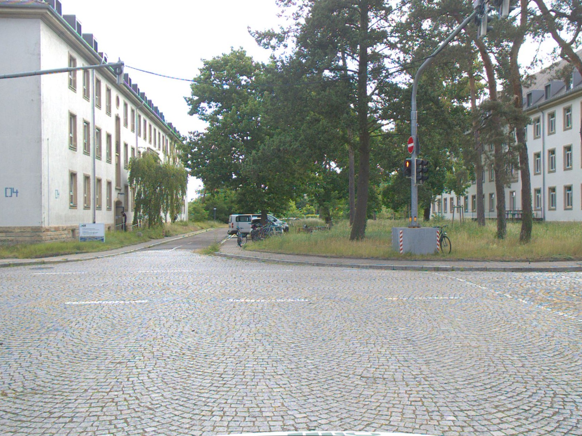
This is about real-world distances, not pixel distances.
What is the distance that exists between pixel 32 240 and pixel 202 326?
85.2ft

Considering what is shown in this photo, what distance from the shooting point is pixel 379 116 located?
89.7 feet

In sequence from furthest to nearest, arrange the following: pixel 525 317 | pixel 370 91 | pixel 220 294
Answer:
pixel 370 91 > pixel 220 294 > pixel 525 317

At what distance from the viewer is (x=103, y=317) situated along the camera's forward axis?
30.5 feet

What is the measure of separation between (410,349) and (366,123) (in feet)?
65.7

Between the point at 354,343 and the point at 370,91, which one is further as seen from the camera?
the point at 370,91

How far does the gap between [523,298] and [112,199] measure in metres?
40.1

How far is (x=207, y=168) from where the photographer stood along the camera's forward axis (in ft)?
136

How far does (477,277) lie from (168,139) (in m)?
65.6

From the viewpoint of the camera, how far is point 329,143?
82.9ft

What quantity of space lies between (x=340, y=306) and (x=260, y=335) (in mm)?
2662

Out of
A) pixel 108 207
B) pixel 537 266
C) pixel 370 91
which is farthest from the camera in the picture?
pixel 108 207

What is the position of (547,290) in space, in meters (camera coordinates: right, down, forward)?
(5.43, 1.45, 12.30)

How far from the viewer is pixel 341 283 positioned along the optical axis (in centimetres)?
1365

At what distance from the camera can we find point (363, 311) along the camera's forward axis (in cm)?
978

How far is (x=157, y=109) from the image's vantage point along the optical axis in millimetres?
72045

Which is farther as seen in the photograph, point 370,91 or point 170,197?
point 170,197

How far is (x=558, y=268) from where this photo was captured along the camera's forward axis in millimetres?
17746

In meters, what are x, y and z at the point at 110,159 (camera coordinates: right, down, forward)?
(-14.08, -4.33, 46.08)

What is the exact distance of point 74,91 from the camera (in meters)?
37.0

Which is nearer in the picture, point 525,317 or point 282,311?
point 525,317

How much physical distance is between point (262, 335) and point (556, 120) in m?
55.4

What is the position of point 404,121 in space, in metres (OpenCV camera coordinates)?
(5.05, -4.09, 25.96)
